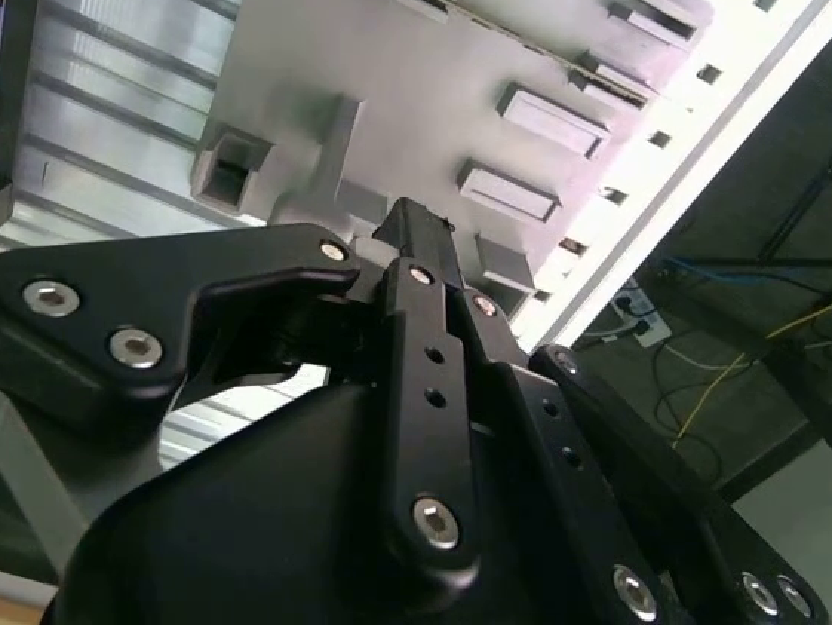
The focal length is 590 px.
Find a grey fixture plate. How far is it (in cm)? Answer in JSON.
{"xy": [315, 39], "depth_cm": 30.2}
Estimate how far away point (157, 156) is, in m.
0.34
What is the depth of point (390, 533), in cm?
6.2
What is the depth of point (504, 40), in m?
0.30
